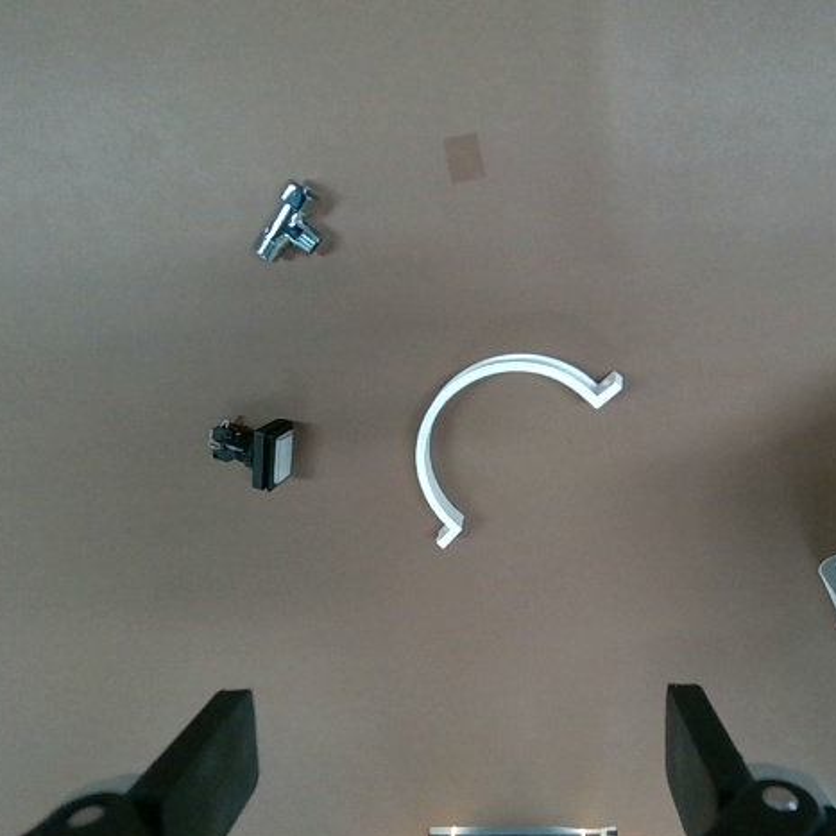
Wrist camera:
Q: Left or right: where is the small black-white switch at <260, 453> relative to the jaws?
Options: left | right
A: left
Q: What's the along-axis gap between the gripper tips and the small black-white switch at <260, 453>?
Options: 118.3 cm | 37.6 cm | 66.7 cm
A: 37.6 cm
